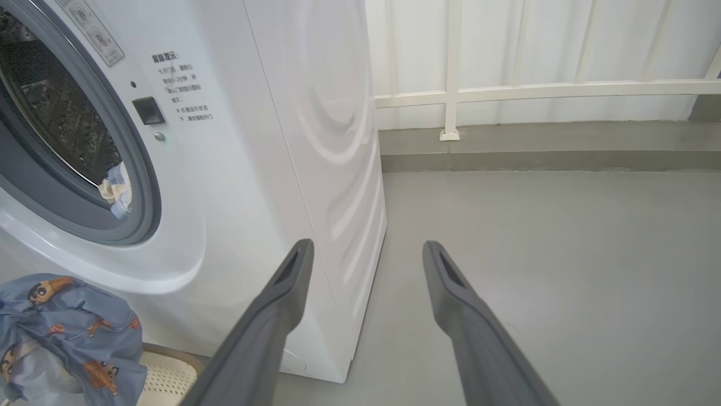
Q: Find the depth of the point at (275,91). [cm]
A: 21.9 cm
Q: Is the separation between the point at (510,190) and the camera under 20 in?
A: no
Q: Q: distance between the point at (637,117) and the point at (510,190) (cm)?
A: 54.8 cm
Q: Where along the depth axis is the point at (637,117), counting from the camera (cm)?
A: 85.3 cm
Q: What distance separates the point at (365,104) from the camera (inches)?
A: 18.7 in
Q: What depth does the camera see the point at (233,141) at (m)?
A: 0.192 m
